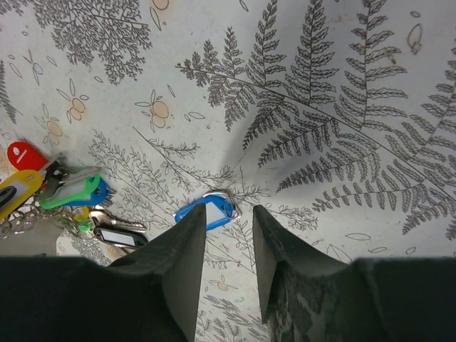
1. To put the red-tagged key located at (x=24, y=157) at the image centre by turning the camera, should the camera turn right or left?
Left.
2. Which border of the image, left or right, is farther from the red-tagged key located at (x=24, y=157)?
Right.
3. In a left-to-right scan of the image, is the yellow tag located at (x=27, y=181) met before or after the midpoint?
Before.
